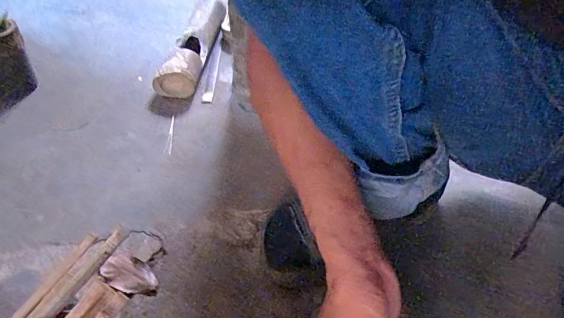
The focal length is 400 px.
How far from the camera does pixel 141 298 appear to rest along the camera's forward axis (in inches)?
17.17

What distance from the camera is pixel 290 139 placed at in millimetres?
389

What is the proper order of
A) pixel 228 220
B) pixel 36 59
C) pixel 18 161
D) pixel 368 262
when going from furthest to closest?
pixel 36 59 > pixel 18 161 > pixel 228 220 > pixel 368 262

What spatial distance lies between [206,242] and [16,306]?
8.02 inches

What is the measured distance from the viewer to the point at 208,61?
30.28 inches

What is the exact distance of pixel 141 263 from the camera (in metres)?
0.467

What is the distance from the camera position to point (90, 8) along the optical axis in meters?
0.934

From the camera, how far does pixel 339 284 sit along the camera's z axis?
32.7 cm

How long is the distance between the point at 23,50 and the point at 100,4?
0.351m

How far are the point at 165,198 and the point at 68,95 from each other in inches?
12.31

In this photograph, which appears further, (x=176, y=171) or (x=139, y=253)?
(x=176, y=171)

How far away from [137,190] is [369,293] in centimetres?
36.5

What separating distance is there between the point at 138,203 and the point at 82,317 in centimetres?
22.0

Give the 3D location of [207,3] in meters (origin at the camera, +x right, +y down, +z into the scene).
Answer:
(-0.162, -0.338, 0.868)

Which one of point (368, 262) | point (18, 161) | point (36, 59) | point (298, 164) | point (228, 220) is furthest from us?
point (36, 59)

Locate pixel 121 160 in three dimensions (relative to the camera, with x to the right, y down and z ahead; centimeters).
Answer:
(-24.0, 0.2, 59.4)

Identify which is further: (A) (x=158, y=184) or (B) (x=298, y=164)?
(A) (x=158, y=184)

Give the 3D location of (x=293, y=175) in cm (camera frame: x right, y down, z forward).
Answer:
(1.1, 1.5, 37.5)

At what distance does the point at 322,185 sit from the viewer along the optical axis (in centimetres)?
35.5

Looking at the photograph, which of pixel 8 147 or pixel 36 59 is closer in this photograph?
pixel 8 147

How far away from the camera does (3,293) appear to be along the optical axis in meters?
0.364

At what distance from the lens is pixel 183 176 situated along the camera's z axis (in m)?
0.579

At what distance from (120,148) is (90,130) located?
0.213 feet
